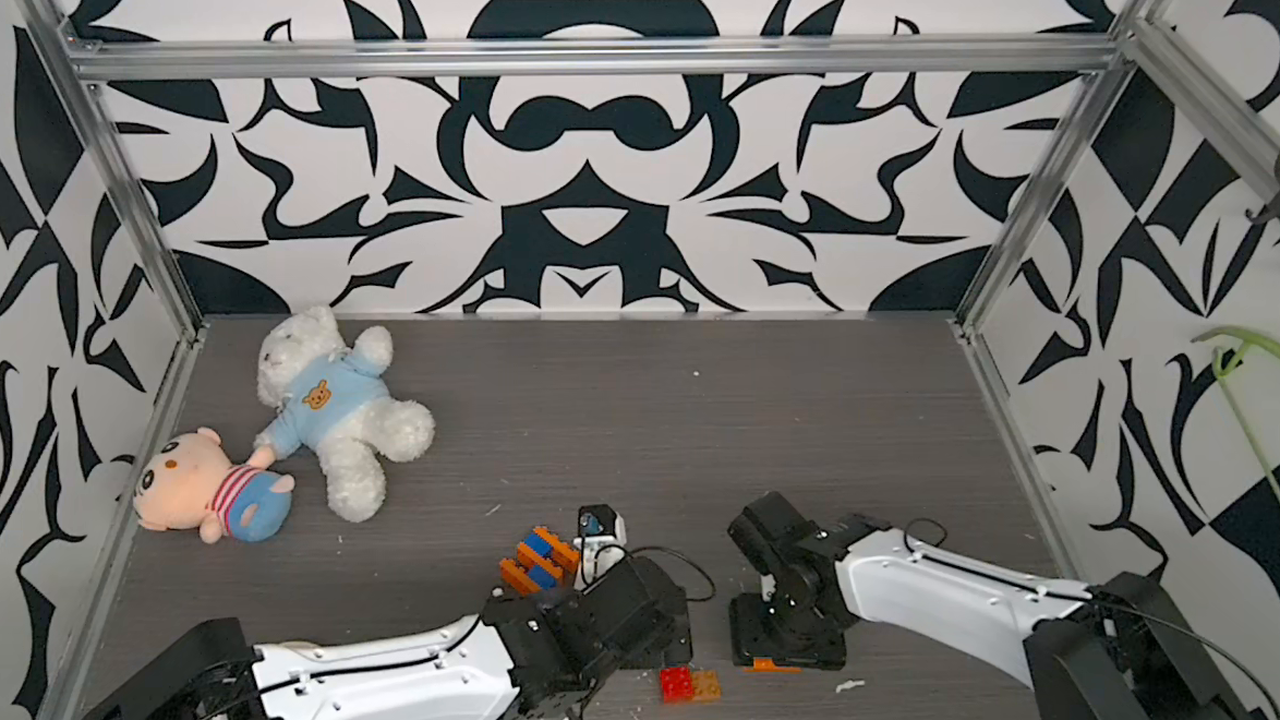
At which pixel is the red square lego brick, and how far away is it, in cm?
(677, 683), 85.7 cm
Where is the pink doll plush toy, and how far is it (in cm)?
(191, 482), 94.7 cm
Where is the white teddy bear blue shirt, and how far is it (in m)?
(328, 394), 1.024 m
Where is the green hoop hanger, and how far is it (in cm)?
(1222, 343), 80.7 cm
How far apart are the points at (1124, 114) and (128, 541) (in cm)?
130.2
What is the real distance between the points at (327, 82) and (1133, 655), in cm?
95.6
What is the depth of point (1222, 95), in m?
0.812
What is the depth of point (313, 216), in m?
1.136
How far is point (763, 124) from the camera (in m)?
1.044
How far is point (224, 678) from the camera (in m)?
0.447
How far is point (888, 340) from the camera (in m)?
1.244
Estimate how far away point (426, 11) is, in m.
0.929
